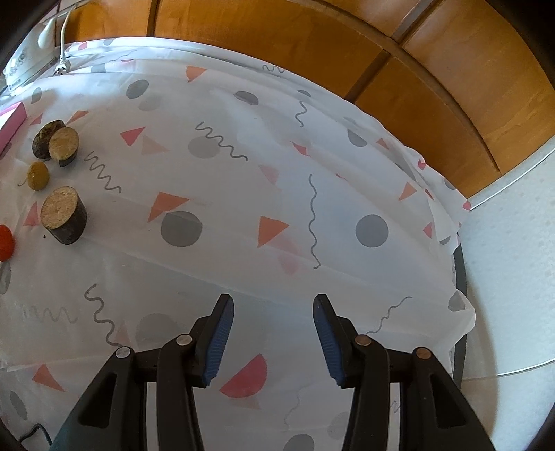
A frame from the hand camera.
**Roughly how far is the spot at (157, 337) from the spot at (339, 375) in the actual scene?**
4.4 inches

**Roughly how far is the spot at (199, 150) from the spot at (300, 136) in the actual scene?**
4.4 inches

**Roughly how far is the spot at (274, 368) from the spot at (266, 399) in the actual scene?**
1.0 inches

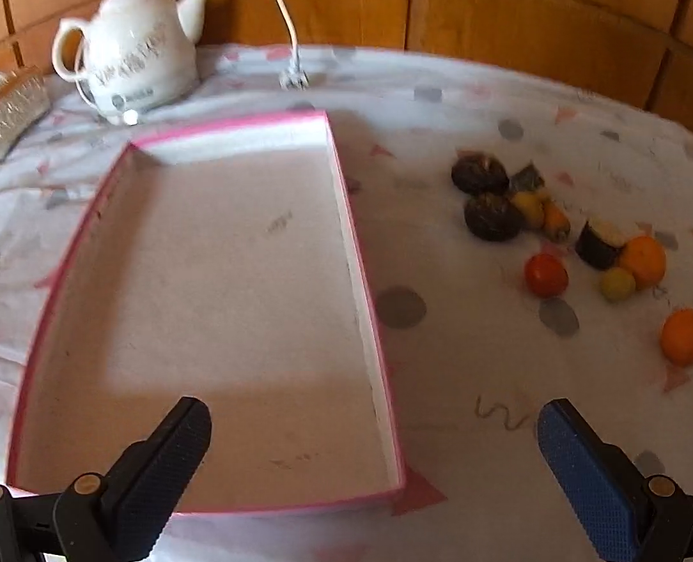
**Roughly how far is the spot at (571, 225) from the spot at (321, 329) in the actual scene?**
9.1 inches

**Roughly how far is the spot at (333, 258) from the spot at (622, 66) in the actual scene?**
21.2 inches

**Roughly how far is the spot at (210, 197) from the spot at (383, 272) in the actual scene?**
6.0 inches

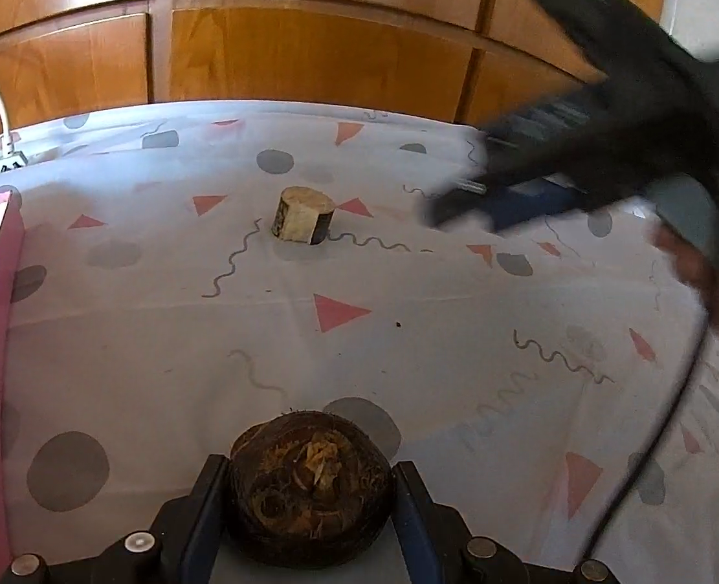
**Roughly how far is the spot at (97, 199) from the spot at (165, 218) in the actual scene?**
2.6 inches

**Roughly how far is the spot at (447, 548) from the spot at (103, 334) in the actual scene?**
6.1 inches

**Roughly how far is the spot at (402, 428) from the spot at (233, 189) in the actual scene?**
8.6 inches

